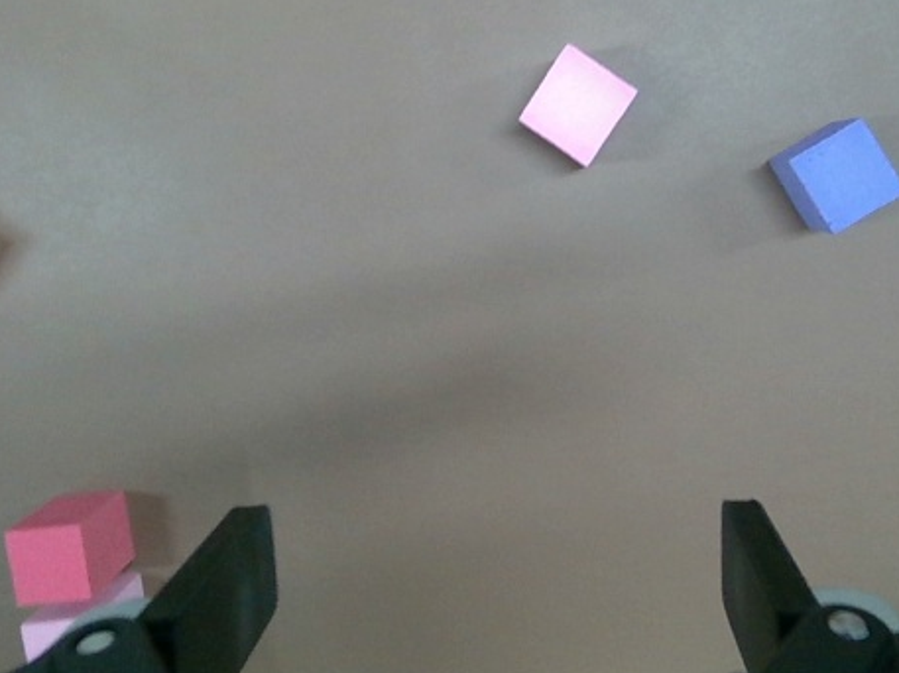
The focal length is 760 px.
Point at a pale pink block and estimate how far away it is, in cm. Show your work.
Location: (579, 103)
Edge pixels: (552, 142), (603, 67)
Apparent span = sqrt((603 - 552)^2 + (142 - 67)^2) = 91 px
Real span: about 6.2 cm
Depth = focal length * real span / apparent span = 760 * 6.2 / 91 = 51.8 cm
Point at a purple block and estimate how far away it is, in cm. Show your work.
Location: (837, 174)
Edge pixels: (812, 133), (862, 218)
Apparent span = sqrt((862 - 812)^2 + (218 - 133)^2) = 99 px
Real span: about 6.8 cm
Depth = focal length * real span / apparent span = 760 * 6.8 / 99 = 52.2 cm
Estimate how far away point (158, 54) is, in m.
0.592
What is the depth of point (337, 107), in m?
0.591
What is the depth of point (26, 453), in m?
0.631
